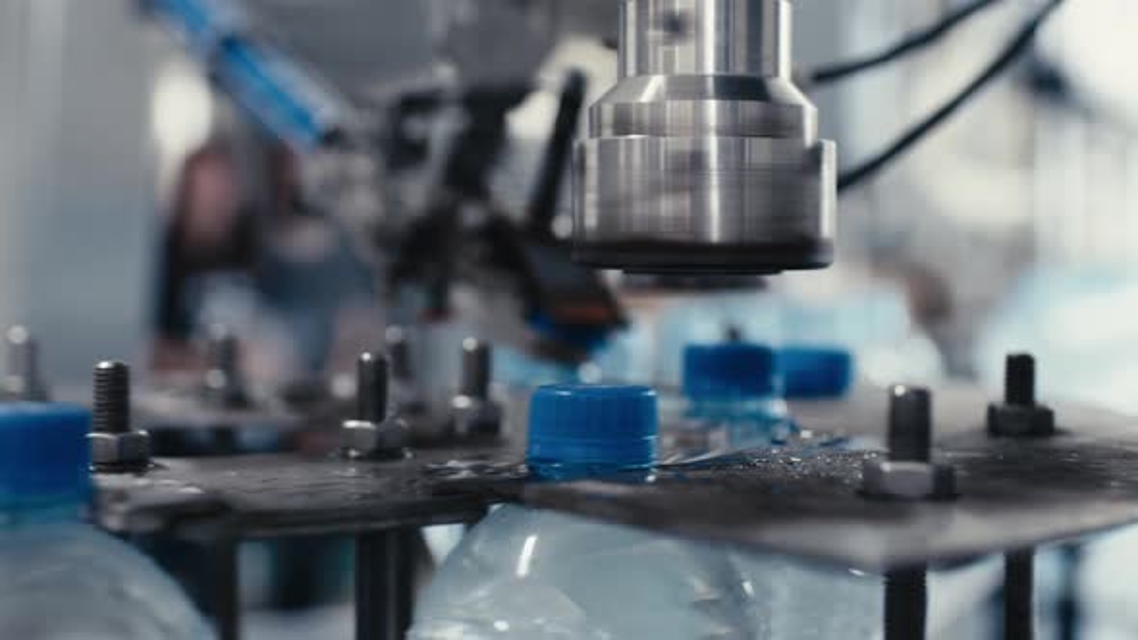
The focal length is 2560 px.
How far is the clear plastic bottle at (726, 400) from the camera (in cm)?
74.9
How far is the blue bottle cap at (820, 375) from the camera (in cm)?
84.8
